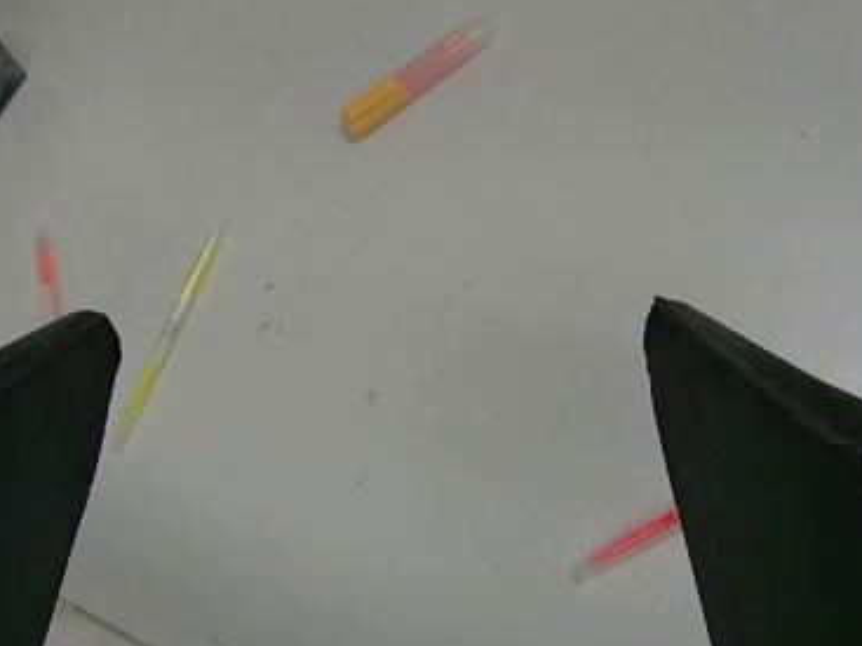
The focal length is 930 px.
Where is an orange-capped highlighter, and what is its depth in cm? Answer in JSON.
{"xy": [461, 45], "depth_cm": 62.3}
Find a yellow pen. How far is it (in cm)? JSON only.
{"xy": [137, 405], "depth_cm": 55.7}
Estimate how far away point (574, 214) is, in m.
0.53
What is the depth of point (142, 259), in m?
0.62
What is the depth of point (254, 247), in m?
0.59
